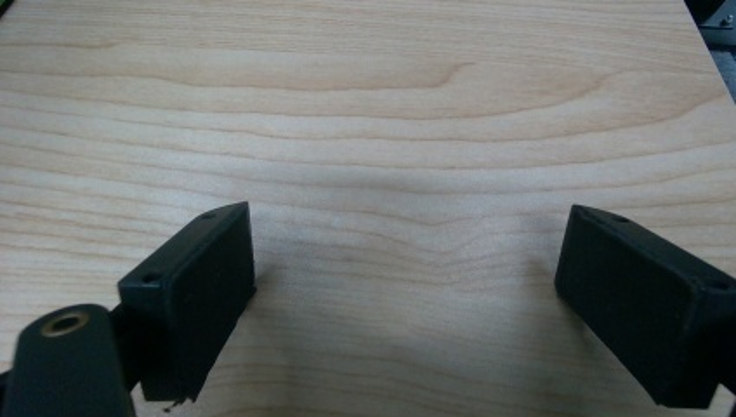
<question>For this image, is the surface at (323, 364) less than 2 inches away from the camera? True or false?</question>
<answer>false</answer>
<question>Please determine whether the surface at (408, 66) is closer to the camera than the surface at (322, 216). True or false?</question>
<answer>false</answer>
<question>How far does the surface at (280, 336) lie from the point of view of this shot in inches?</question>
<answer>3.8</answer>
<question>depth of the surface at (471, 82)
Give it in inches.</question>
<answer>5.3</answer>
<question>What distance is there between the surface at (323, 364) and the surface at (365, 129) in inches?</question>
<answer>2.9</answer>
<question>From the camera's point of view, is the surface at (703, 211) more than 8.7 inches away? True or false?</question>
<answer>false</answer>
